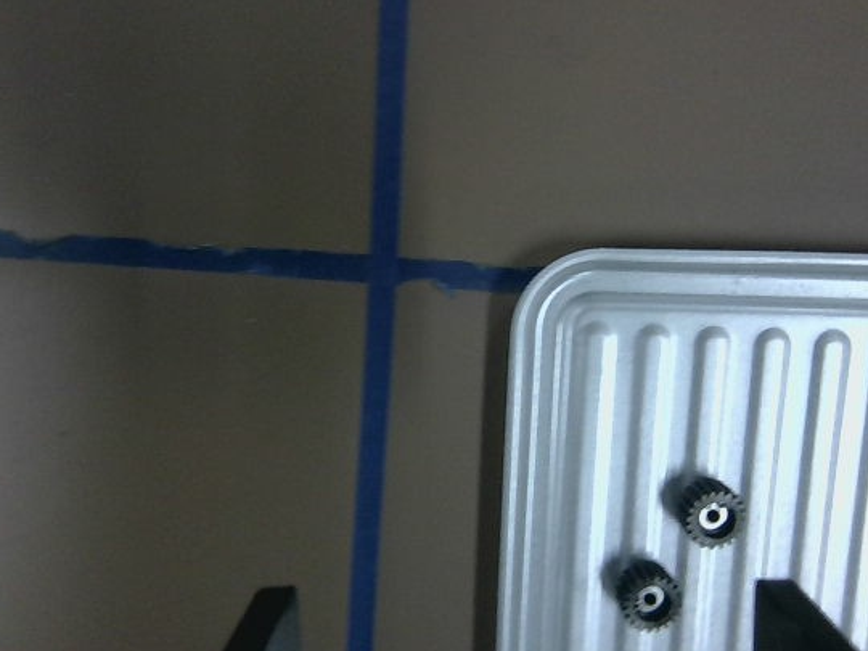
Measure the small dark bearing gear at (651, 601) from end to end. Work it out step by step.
Actual span ≈ 2.2 cm
Opposite edges: (625, 571), (668, 621)
Apparent span = √((668 − 625)² + (621 − 571)²) = 66 px
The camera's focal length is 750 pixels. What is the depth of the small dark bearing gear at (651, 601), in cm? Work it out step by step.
Depth = focal length × actual span / apparent span = 750 × 2.2 / 66 = 25.0 cm
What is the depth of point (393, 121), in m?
0.257
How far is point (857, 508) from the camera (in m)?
0.266
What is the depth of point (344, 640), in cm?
28.3
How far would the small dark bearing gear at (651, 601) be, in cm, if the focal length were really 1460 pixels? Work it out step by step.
Depth = focal length × actual span / apparent span = 1460 × 2.2 / 66 = 48.7 cm
